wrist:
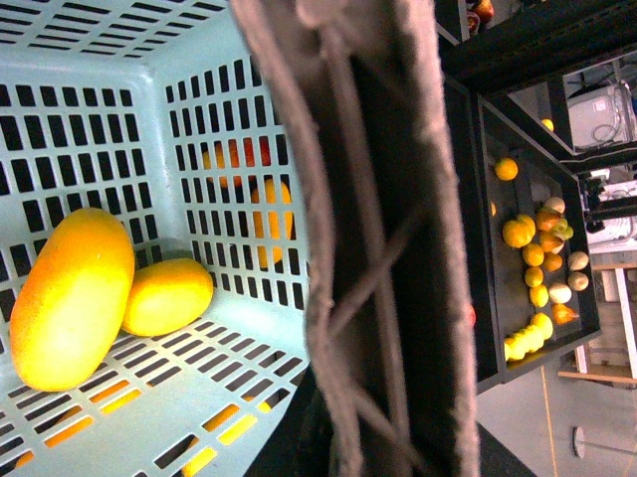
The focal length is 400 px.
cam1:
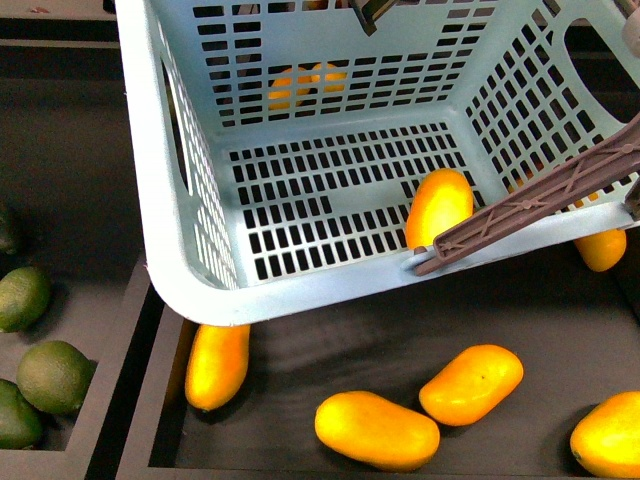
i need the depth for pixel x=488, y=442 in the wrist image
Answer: 2.3 inches.
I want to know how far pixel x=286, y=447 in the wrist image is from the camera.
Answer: 2.3 inches.
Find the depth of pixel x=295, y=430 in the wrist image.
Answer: 2.4 inches.
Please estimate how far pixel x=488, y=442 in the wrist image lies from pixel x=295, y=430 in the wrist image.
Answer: 1.1 inches.
